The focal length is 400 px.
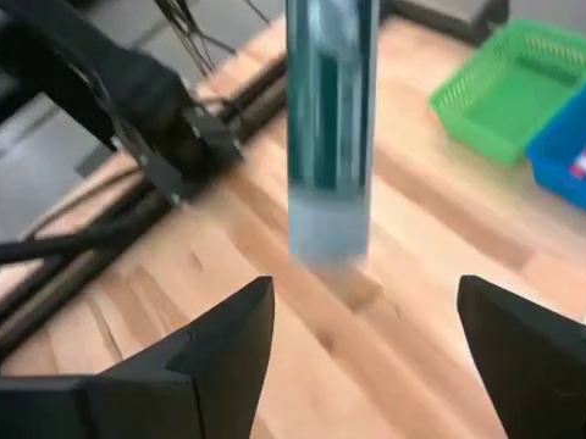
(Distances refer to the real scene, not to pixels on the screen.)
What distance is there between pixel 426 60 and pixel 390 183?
7.79 inches

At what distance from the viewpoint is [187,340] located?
0.071 m

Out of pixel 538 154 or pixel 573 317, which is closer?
pixel 573 317

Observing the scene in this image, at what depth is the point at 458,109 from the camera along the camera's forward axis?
0.442m

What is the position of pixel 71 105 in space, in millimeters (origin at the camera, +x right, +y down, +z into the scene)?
(-451, -233, 852)

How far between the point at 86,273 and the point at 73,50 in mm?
271

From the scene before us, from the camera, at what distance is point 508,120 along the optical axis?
42.8 cm

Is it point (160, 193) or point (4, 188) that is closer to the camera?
point (160, 193)

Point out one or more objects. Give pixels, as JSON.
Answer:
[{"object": "teal marker", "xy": [327, 122]}]

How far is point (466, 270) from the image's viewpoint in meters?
0.370

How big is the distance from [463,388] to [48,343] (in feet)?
1.600

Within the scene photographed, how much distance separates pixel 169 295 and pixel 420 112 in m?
0.378

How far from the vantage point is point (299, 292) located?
1.394ft

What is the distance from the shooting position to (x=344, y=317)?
39.3 cm

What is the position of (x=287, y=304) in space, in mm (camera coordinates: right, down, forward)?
(-5, 90, 423)

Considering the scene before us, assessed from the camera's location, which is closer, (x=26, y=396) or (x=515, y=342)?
(x=26, y=396)

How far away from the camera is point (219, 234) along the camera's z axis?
502 mm

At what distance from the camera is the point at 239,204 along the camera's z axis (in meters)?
0.514
